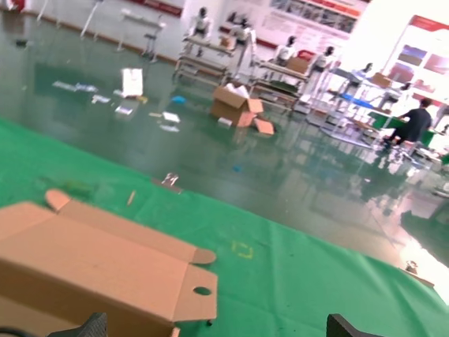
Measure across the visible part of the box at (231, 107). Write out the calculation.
Actual size ≈ 61.8 cm
Endpoints: (214, 101), (255, 115)
Size in pixels = √((255 − 214)² + (115 − 101)²) = 43 px
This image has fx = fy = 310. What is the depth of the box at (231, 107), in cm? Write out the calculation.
Distance from the camera = focal length × actual size / size in pixels = 310 × 61.8 / 43 = 445.5 cm
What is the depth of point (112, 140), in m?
2.842
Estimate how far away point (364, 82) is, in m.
5.459
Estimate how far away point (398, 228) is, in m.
3.149
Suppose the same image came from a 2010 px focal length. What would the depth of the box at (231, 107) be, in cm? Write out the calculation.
Distance from the camera = focal length × actual size / size in pixels = 2010 × 61.8 / 43 = 2888.8 cm
